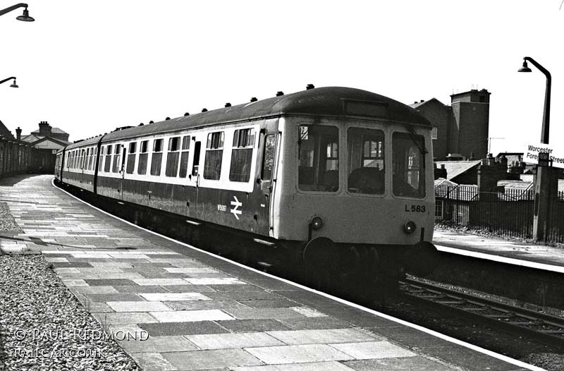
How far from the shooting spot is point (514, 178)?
3691cm

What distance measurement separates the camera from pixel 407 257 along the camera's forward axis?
1040 centimetres

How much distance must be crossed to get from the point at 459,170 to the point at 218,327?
126ft

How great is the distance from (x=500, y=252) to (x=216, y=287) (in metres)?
9.72

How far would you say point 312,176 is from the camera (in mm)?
10078

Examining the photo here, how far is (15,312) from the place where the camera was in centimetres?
701

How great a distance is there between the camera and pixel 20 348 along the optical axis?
5574 mm

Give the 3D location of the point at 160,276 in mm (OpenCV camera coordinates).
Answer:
(-1800, 1341, 9875)

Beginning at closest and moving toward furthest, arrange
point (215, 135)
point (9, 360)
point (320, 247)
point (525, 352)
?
point (9, 360) < point (525, 352) < point (320, 247) < point (215, 135)

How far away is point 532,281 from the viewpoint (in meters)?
12.9

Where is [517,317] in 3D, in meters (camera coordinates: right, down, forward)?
(3.54, 1.98, 10.05)

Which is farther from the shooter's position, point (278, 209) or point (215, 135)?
point (215, 135)

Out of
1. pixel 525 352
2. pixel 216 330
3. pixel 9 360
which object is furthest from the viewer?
pixel 525 352

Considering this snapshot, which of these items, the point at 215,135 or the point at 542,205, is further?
the point at 542,205

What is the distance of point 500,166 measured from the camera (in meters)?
34.6

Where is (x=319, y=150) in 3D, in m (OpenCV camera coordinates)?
(0.57, -0.53, 10.11)

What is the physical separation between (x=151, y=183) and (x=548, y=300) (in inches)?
407

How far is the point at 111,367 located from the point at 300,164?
5.39 metres

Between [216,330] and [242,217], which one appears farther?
[242,217]

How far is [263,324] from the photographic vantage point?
6.88m

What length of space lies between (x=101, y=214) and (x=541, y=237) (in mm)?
14248

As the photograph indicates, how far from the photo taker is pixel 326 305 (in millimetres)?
8023

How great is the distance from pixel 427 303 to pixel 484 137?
5717cm
